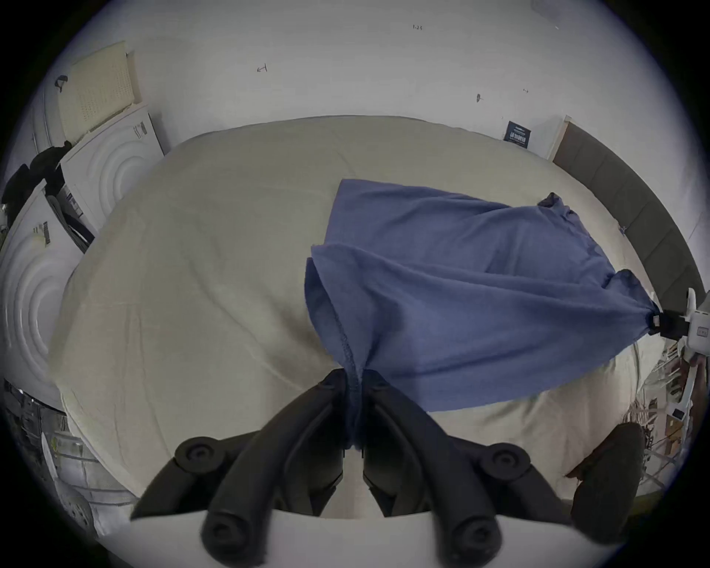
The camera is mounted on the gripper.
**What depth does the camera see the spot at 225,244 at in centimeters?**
23.9

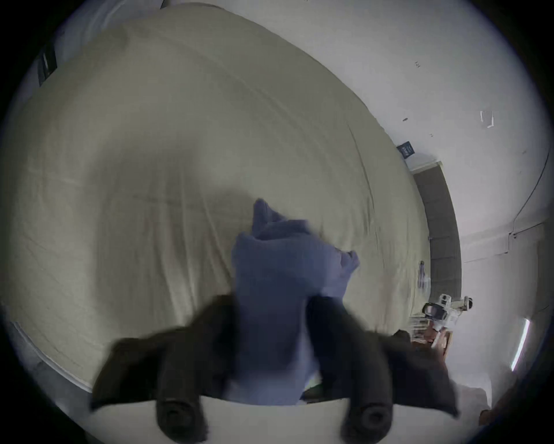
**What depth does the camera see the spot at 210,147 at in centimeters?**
16.3

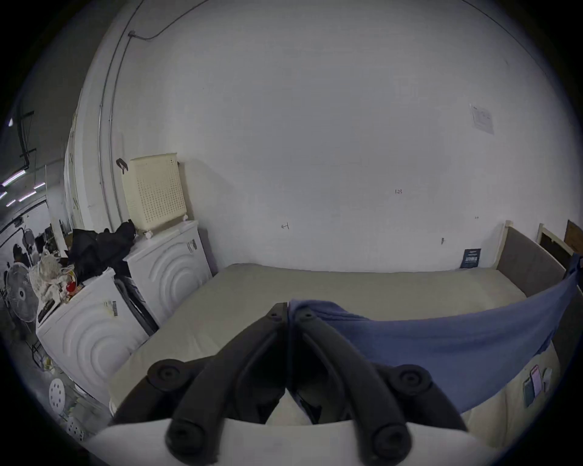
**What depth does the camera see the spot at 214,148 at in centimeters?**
94.7

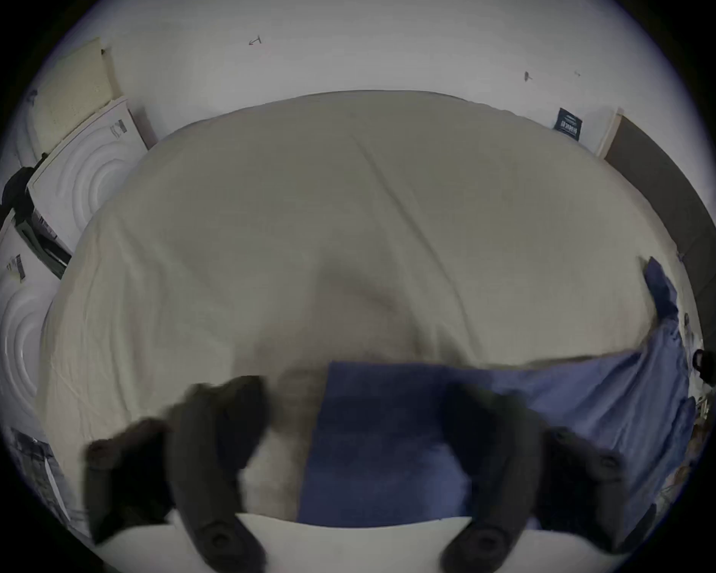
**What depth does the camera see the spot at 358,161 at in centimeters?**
20.4

